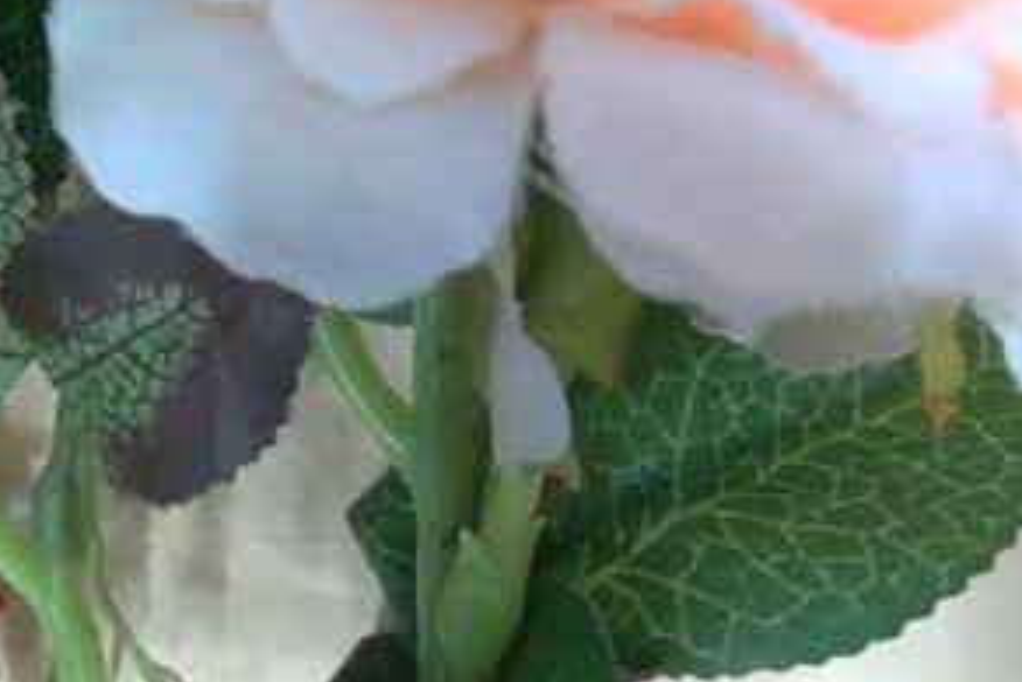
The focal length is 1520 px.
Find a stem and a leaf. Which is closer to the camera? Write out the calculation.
Stem: at (404, 421), depth ≈ 11.0 cm
Leaf: at (166, 334), depth ≈ 8.2 cm
Comparison: 8.2 < 11.0
Closer to the camera: leaf
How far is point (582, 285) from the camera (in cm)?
10.1
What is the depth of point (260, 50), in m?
0.073
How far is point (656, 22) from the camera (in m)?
0.074
